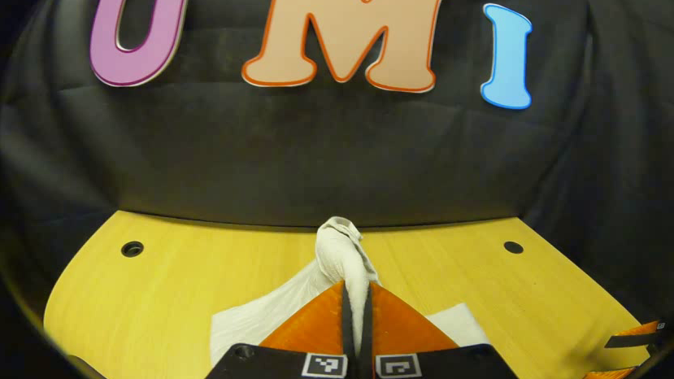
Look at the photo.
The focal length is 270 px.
What's the camera's distance to the surface at x=284, y=183? Use a full sentence.
The surface at x=284, y=183 is at a depth of 48.3 cm.
Judge whether the surface at x=494, y=36 lies more than 30 cm away from the camera. Answer yes or no.
Yes
In terms of distance to the camera, which is greater: the surface at x=354, y=255 or the surface at x=506, y=183? Use a full sentence.
Between the surface at x=354, y=255 and the surface at x=506, y=183, the object deeper in the scene is the surface at x=506, y=183.
Work out how far the surface at x=499, y=188 is from the camera's viewpoint. Use a full sentence.
The estimated depth of the surface at x=499, y=188 from the camera is 56.5 cm.
which is nearer, the surface at x=398, y=125 or the surface at x=485, y=193
Use a full sentence.
Between the surface at x=398, y=125 and the surface at x=485, y=193, the one closer to the camera is the surface at x=398, y=125.
Work out how far the surface at x=499, y=188 is from the surface at x=485, y=193. Use a full sentence.
The distance from the surface at x=499, y=188 to the surface at x=485, y=193 is 4.6 cm.
